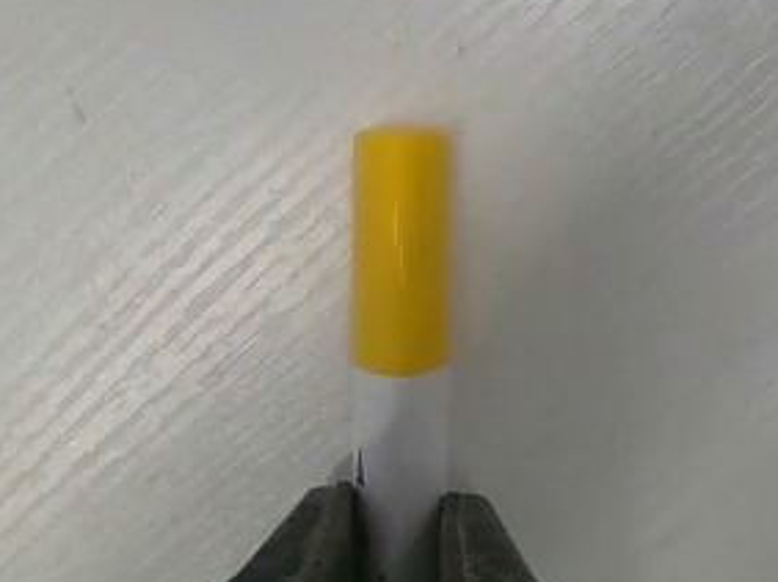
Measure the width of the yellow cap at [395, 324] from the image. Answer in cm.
1.2 cm
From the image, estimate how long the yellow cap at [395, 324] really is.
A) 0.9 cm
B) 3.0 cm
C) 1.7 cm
B)
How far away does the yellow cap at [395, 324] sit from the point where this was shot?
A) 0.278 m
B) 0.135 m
B)
